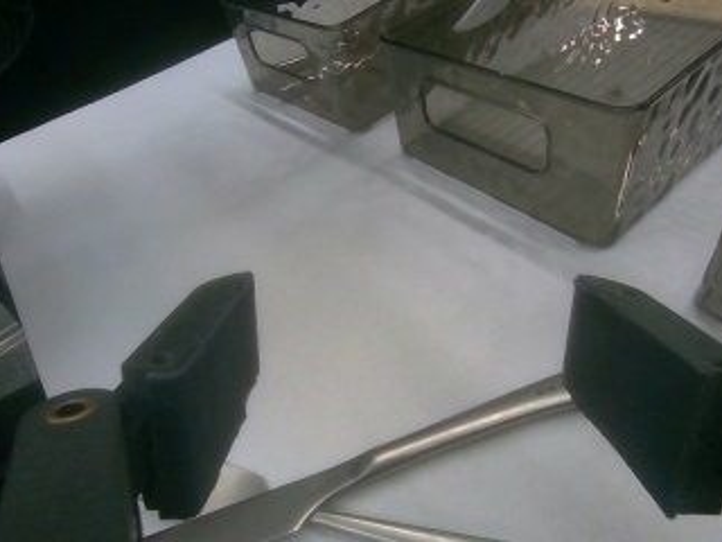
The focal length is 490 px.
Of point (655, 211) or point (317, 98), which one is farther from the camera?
point (317, 98)

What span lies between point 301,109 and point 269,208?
0.391 feet

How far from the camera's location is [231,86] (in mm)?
449

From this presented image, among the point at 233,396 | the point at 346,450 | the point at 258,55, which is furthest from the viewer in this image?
the point at 258,55

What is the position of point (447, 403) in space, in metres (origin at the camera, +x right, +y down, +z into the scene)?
(0.035, 0.054, 0.199)

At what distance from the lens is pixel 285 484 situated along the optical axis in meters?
0.19

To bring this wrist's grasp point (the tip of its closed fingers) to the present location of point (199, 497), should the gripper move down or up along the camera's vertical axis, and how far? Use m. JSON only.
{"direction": "down", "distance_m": 0.027}

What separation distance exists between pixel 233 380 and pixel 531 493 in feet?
0.43

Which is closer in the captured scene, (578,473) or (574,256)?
(578,473)

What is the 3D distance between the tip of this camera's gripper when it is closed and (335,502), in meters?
0.10

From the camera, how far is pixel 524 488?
171 millimetres

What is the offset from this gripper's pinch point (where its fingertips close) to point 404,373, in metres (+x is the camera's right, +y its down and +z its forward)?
(0.009, 0.038, 0.100)

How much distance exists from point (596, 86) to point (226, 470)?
326 mm

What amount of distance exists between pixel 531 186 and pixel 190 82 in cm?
36.8

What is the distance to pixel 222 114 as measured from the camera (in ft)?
1.36

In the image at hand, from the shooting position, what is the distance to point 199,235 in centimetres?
30.8

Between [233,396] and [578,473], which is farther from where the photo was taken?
[578,473]

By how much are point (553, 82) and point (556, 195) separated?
155mm

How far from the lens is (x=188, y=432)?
6.9 cm

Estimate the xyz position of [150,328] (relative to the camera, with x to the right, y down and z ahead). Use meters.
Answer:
(-0.112, 0.030, 0.260)

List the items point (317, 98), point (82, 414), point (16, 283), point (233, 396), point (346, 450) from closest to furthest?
point (82, 414)
point (233, 396)
point (346, 450)
point (16, 283)
point (317, 98)

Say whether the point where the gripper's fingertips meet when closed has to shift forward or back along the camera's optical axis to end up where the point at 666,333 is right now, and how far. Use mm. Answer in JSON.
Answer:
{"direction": "back", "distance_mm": 37}

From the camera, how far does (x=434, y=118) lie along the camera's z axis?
276mm

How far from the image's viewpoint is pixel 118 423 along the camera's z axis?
0.06 m

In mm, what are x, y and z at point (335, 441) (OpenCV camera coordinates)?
(-10, 68, 197)

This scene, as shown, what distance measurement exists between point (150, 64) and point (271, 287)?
2.554 feet

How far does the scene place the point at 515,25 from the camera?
33.8 cm
